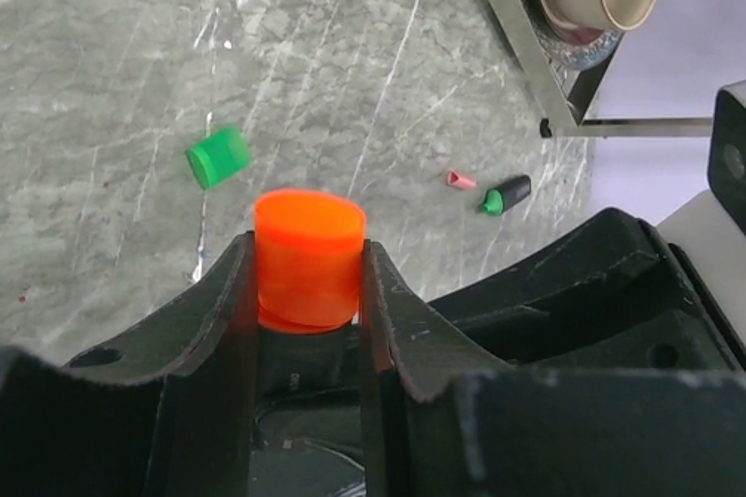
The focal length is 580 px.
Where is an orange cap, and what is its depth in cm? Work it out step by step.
Position in the image: (309, 232)
Edges: (310, 190), (310, 331)
Apparent size = 331 − 190 = 141 px
True size ≈ 3.3 cm
Depth = focal length × true size ÷ apparent size = 580 × 3.3 ÷ 141 = 13.6 cm
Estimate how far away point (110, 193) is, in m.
0.302
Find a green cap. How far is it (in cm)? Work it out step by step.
Position in the image: (220, 156)
Edges: (194, 172), (244, 141)
Apparent size = √((244 − 194)² + (172 − 141)²) = 59 px
True size ≈ 3.5 cm
Depth = focal length × true size ÷ apparent size = 580 × 3.5 ÷ 59 = 34.4 cm
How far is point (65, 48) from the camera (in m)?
0.280
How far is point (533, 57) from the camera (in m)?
0.558
